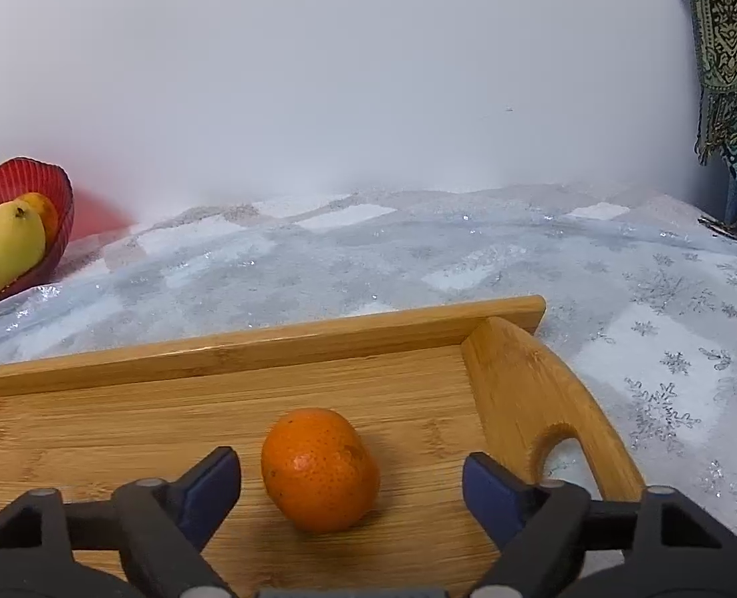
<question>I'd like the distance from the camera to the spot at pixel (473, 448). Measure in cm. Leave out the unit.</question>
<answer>17.8</answer>
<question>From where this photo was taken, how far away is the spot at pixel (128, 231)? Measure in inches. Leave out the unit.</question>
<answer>20.3</answer>
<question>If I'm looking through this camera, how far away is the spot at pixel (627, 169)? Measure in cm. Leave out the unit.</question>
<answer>51.0</answer>
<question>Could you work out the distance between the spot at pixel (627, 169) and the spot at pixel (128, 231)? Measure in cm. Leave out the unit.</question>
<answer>57.6</answer>
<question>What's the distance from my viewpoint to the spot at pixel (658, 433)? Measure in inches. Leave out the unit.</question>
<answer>7.0</answer>
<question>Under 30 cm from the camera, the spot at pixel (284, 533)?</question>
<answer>Yes</answer>
